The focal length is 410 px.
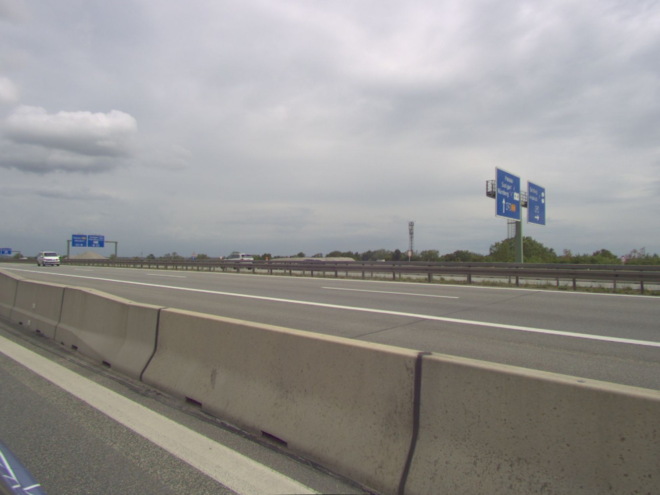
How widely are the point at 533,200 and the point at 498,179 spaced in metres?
9.54

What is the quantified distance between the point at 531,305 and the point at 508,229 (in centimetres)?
3385

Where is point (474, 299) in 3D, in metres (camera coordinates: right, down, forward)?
(4.31, 1.52, 12.37)

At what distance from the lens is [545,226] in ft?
150

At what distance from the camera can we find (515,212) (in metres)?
39.1

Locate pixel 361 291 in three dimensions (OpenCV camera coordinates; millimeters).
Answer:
(1176, 1594, 15318)

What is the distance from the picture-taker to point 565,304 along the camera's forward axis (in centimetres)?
1094

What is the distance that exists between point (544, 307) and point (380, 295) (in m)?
5.02

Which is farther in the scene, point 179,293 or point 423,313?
point 179,293

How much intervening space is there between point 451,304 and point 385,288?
5.40 metres

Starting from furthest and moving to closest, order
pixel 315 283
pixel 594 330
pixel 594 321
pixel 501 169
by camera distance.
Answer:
pixel 501 169
pixel 315 283
pixel 594 321
pixel 594 330

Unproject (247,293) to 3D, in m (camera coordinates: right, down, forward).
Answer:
(-3.07, 1.66, 15.32)

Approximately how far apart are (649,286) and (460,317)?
1087 cm

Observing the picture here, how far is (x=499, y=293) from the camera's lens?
46.0 ft

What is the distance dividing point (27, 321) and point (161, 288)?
31.3ft

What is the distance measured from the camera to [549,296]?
12.8m

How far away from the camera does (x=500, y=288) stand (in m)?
15.7

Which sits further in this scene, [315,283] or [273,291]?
[315,283]

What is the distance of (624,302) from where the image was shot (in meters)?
11.0

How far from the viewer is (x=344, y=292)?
597 inches

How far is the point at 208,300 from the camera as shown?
13.0 metres

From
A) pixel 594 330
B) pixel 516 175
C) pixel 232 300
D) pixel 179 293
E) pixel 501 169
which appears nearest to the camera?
pixel 594 330

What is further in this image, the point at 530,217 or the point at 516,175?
the point at 530,217
